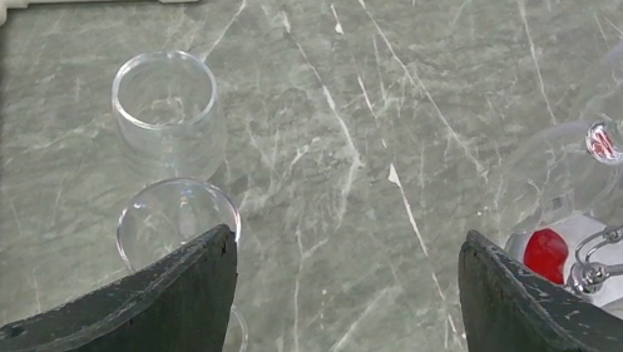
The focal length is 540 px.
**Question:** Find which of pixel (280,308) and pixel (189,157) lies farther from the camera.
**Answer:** Pixel (280,308).

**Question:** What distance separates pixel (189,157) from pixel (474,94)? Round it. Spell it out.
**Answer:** Thirty-seven centimetres.

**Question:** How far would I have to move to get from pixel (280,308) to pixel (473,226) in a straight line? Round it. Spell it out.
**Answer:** Twenty centimetres.

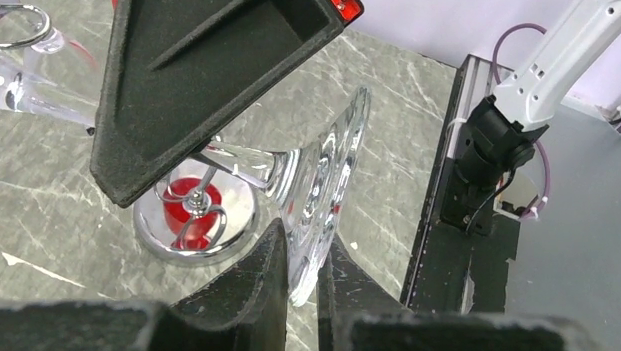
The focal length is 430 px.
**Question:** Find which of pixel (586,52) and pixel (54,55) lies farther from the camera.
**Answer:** Pixel (54,55).

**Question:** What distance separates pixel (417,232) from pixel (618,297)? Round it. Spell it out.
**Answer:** Twenty-nine centimetres.

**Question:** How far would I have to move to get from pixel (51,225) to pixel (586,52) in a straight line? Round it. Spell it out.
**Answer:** Sixty-one centimetres.

